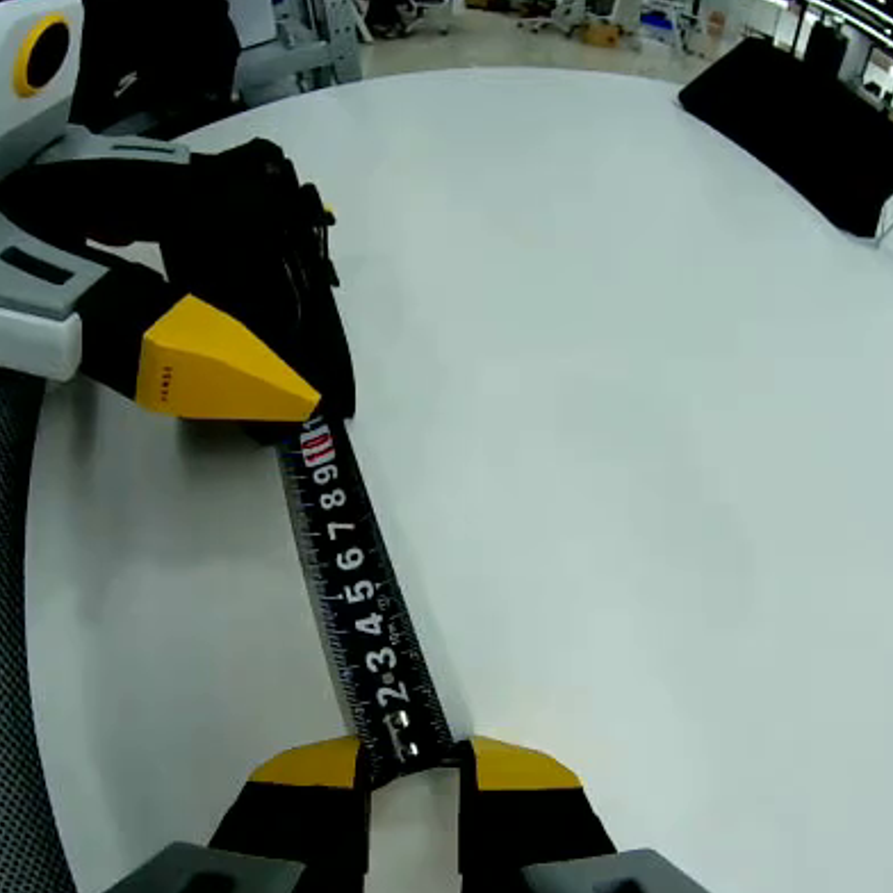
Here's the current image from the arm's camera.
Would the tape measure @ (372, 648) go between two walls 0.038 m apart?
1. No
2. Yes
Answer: 2. Yes
